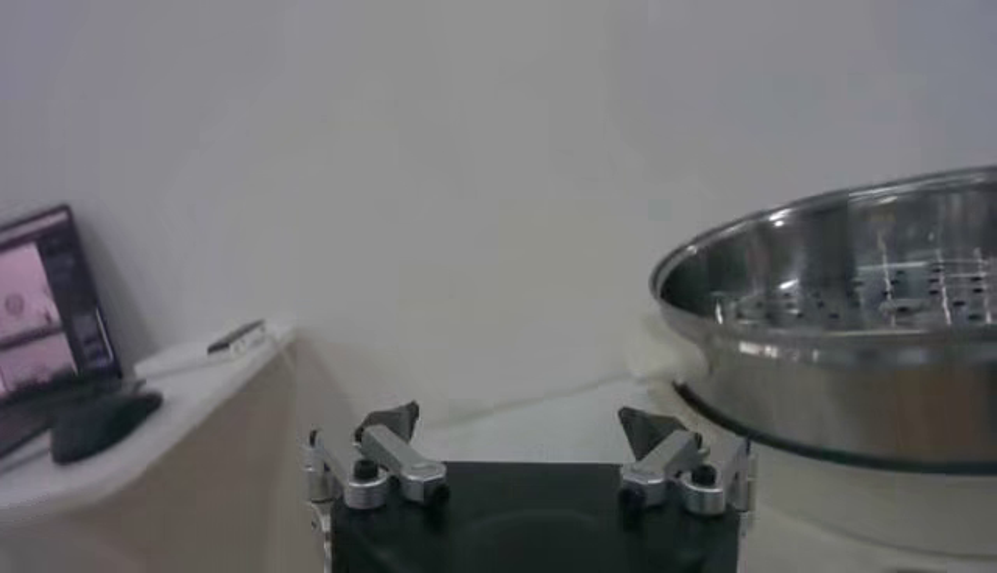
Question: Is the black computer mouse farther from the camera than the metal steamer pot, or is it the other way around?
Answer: For the black computer mouse versus the metal steamer pot, the deeper object is the black computer mouse.

